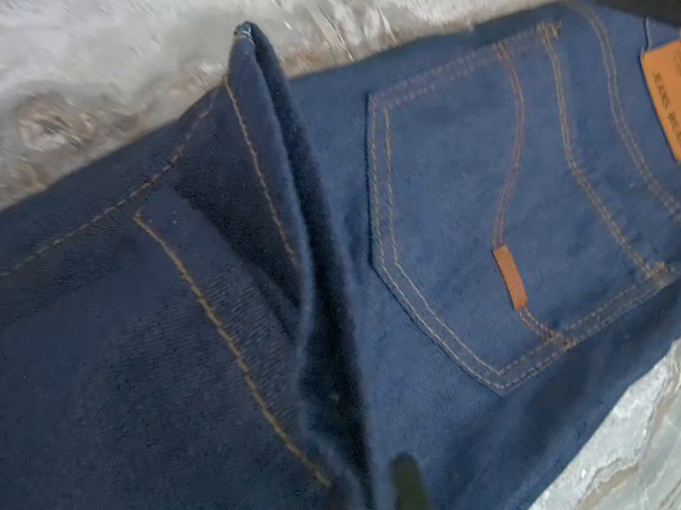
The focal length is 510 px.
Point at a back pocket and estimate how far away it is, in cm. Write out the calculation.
Position in the image: (516, 260)
Edges: (450, 62), (568, 348)
Size in pixels = √((568 - 450)² + (348 - 62)²) = 309 px
Actual size ≈ 15.2 cm
Distance from the camera = focal length × actual size / size in pixels = 510 × 15.2 / 309 = 25.1 cm
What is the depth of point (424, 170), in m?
0.25
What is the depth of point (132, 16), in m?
0.24
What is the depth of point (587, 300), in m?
0.27
